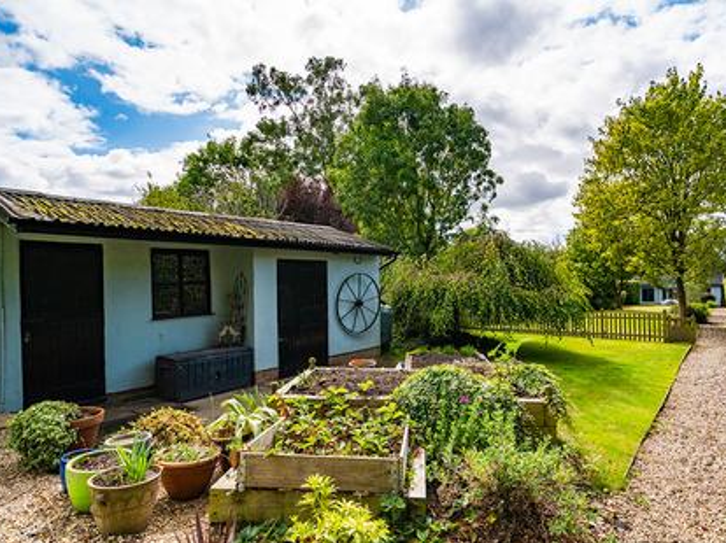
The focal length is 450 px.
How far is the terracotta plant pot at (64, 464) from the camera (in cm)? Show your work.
Edges: (88, 448), (63, 493)
True size ~ 43.2 cm
Apparent size = sqrt((88 - 63)**2 + (493 - 448)**2) = 51 px
Distance from the camera = focal length * true size / apparent size = 450 * 43.2 / 51 = 381.2 cm
